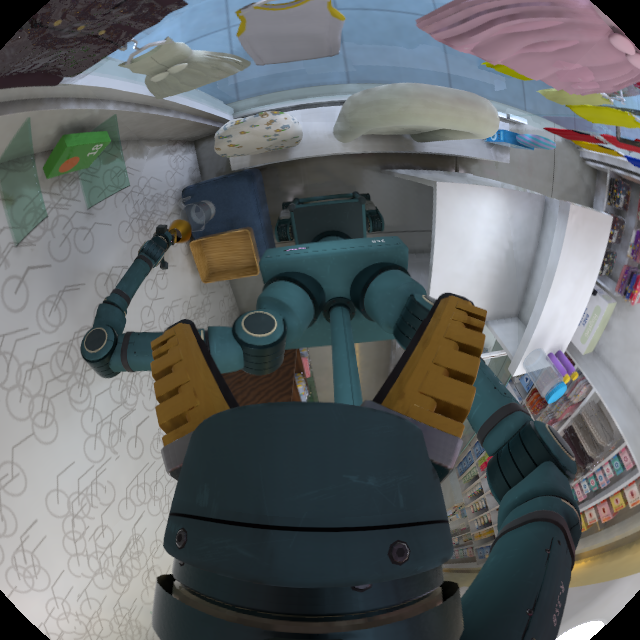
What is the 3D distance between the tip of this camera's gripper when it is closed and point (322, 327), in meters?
0.602

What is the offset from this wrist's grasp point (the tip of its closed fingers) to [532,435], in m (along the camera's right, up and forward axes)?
(0.225, -0.115, 0.059)

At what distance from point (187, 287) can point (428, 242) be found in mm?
1407

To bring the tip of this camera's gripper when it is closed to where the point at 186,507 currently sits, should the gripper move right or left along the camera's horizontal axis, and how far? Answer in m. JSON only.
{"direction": "left", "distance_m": 0.021}

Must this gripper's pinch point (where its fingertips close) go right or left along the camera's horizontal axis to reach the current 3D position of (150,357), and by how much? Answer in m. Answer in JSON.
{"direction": "left", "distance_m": 0.331}

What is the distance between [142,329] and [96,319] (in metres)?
0.367

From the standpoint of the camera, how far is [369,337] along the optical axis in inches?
29.21

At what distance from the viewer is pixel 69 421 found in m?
0.379

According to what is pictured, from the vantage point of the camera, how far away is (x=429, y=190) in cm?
124.7

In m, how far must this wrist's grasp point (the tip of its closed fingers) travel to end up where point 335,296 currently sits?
0.548

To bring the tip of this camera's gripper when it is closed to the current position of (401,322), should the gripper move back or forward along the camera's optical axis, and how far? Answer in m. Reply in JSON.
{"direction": "forward", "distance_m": 0.384}

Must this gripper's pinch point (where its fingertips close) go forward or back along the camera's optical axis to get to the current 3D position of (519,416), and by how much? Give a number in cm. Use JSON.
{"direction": "forward", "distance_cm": 9.9}

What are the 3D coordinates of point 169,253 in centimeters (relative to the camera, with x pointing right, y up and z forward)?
(-65.9, 29.1, 94.3)

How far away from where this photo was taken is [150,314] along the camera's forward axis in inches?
31.78

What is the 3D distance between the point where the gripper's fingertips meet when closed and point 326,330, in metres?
0.609

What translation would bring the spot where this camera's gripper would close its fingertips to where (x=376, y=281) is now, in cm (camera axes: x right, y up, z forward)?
(13.5, 9.6, 45.6)

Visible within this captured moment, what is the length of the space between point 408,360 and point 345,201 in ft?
2.994

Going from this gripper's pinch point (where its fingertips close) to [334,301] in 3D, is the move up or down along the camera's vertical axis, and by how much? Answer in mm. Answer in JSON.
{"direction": "up", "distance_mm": 54}

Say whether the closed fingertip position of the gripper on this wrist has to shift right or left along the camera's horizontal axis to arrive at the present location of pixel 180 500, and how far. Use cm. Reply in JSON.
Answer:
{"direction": "left", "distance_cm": 2.4}

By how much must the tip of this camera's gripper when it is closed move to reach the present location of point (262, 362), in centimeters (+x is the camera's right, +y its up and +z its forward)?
(-11.3, -8.0, 37.7)
